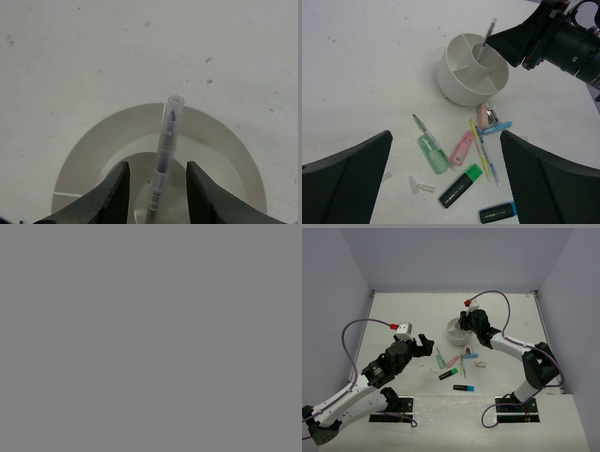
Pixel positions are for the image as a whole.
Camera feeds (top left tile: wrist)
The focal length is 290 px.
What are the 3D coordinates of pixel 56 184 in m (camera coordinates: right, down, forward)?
(-0.066, 0.052, 0.210)

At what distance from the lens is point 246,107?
0.994ft

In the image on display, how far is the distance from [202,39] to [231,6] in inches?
2.25

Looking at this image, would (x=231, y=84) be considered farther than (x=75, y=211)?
Yes

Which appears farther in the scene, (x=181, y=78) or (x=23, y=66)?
(x=23, y=66)

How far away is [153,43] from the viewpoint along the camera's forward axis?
0.353 m

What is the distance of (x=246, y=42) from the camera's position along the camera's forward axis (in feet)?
1.086

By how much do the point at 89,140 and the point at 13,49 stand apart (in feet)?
0.765

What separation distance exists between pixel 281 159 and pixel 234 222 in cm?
23.2

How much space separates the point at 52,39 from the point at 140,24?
11.4 cm

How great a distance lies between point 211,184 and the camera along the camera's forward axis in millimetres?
108

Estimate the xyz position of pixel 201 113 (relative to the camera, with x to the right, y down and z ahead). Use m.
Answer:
(0.038, 0.001, 0.209)

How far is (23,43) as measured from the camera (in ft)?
1.272

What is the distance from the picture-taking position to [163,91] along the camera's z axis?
12.86 inches

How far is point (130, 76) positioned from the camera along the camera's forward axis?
0.341m

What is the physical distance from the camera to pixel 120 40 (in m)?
0.363

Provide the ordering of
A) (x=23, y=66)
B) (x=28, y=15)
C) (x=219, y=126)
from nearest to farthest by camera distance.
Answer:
(x=219, y=126) → (x=23, y=66) → (x=28, y=15)

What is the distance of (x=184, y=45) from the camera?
34.4 centimetres

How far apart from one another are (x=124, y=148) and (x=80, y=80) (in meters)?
0.154

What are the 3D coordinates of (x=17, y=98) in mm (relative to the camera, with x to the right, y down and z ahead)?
(-158, -16, 358)

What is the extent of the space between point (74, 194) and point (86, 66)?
18.9cm

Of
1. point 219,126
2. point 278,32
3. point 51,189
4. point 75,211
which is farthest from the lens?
point 278,32

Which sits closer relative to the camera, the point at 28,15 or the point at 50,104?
the point at 50,104
